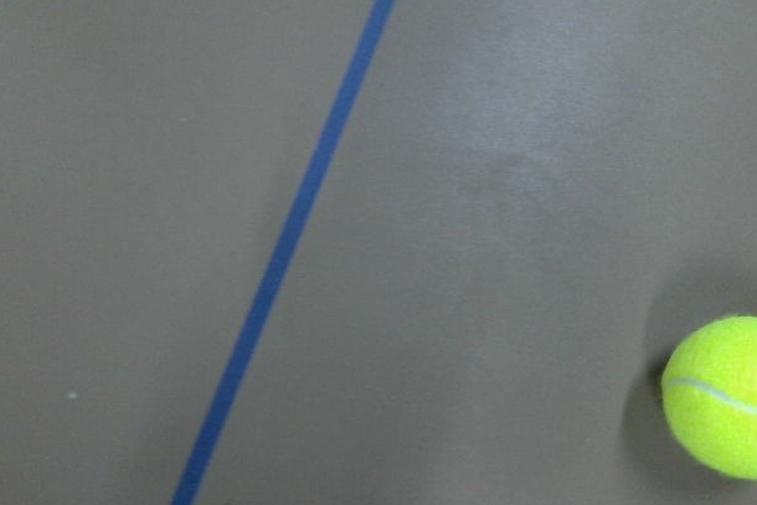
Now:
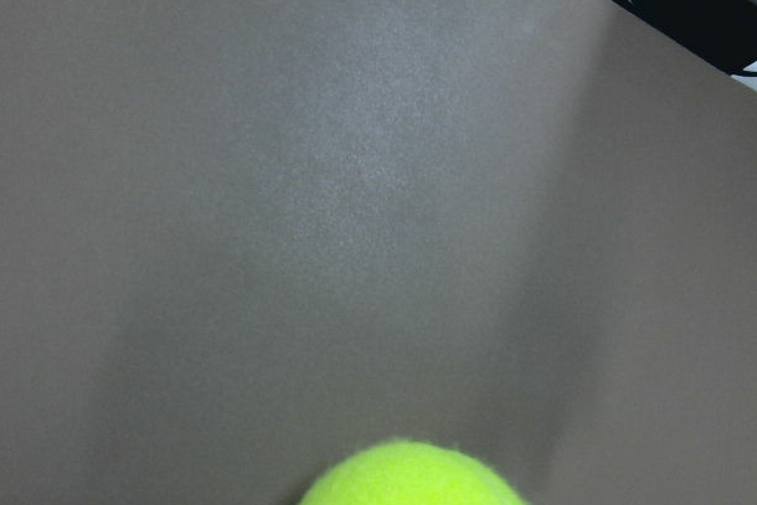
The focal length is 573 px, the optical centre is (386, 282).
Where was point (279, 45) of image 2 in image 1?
[606, 87]
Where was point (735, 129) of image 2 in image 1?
out of view
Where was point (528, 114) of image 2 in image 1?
out of view
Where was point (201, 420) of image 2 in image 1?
[596, 319]
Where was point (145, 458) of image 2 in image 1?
[570, 341]
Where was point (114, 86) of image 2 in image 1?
[518, 132]
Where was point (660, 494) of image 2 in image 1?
out of view
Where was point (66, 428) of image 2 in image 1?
[526, 327]
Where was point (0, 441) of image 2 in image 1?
[495, 335]
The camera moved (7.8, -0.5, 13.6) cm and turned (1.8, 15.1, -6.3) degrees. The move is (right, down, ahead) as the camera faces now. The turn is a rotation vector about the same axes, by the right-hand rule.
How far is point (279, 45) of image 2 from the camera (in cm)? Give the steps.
In image 1: (606, 87)
Lens distortion: small
Without the rotation = (606, 87) rotated by (-1.8, -15.1, 6.3) degrees = (462, 134)
Shift in x = 462 - 279 = 183 px
Pixels from centre = 462 - 386 = 76 px
Depth = (focal length * move right - pixels from centre * move ahead) / shift = (573 * 7.8 - 76 * 13.6) / 183 = (4469.4 - 1033.6) / 183 = 3435.8 / 183 = 18.8 cm
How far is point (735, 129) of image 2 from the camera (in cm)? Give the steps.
In image 1: out of view, so can't triangulate
Estimated depth: about 24.1 cm
